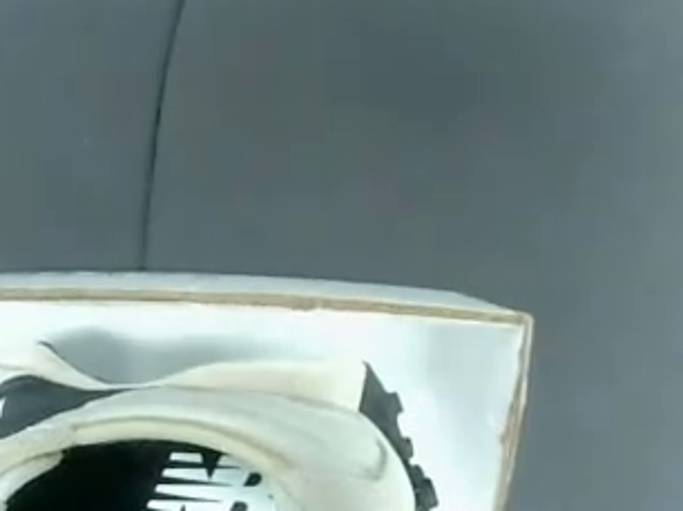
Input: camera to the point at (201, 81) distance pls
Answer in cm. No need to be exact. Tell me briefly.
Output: Roughly 27 cm.
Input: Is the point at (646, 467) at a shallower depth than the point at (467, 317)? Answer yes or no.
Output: no
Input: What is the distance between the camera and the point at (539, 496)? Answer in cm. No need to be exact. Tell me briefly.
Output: 28 cm, roughly.
